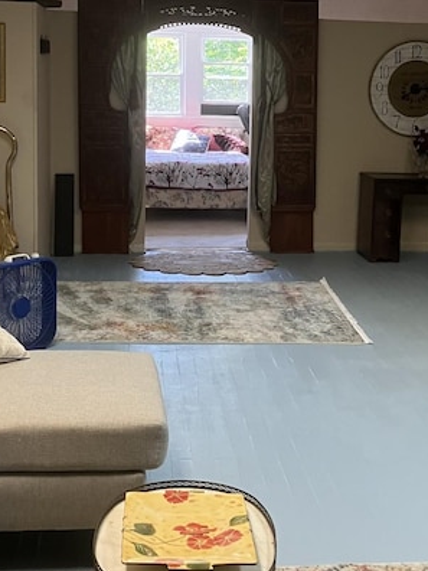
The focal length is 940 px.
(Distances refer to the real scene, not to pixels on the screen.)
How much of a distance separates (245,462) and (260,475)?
0.41ft

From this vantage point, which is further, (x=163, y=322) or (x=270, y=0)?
(x=270, y=0)

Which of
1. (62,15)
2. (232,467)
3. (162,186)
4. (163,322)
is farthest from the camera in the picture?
(162,186)

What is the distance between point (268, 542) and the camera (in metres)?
2.20

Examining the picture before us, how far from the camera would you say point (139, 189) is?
7.78 metres

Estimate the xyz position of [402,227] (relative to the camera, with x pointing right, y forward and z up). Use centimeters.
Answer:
(165, 812, 51)

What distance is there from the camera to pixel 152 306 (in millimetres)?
6025

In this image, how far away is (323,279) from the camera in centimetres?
694

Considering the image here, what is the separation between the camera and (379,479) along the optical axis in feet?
11.7

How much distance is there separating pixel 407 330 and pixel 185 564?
374 centimetres

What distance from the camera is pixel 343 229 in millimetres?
8104

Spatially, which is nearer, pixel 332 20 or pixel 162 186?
pixel 332 20

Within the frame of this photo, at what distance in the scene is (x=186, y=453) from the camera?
3758 millimetres

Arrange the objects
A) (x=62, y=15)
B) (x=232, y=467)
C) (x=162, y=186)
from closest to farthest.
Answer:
(x=232, y=467)
(x=62, y=15)
(x=162, y=186)

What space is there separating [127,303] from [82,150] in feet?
6.58

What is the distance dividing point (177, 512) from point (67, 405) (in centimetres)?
81

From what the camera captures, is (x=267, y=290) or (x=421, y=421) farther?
(x=267, y=290)

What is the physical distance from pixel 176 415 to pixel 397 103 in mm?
4642

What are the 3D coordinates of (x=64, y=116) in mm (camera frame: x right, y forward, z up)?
(-1202, 7619, 1367)

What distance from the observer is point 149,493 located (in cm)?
239

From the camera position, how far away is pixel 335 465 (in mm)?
3680

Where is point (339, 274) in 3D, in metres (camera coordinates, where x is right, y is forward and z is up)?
(0.95, 7.12, 0.08)

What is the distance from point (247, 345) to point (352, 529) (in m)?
2.10
